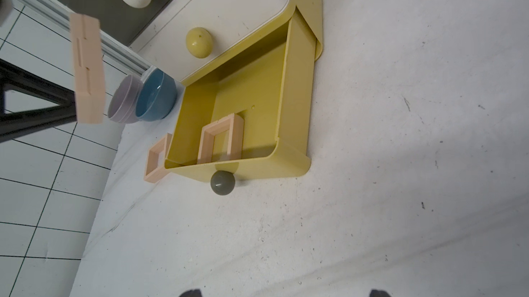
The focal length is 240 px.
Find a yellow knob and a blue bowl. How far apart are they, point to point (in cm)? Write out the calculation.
Yellow knob: pixel (198, 38), depth ≈ 25.6 cm
Blue bowl: pixel (158, 95), depth ≈ 48.2 cm
Offset in the image plane ≈ 16.1 cm
Depth offset = 48.2 - 25.6 = 22.6 cm
Total distance = √(offset in the image plane² + depth offset²) = √(16.1² + 22.6²) = 27.7 cm
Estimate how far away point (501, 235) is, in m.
0.155
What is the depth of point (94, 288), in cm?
47.5
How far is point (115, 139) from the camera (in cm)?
68.2
